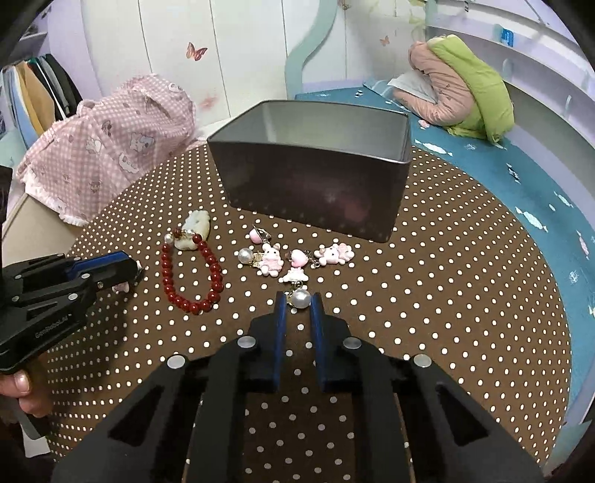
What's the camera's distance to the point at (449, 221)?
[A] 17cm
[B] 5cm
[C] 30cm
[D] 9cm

[A]

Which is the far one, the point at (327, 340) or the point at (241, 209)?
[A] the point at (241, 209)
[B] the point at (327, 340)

[A]

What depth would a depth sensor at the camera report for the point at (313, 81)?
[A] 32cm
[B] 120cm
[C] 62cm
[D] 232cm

[B]

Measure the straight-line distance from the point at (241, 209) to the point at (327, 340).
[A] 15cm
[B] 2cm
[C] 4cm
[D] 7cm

[A]

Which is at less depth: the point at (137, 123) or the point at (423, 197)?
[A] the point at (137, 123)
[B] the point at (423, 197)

[B]

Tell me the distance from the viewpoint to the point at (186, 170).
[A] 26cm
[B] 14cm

[A]

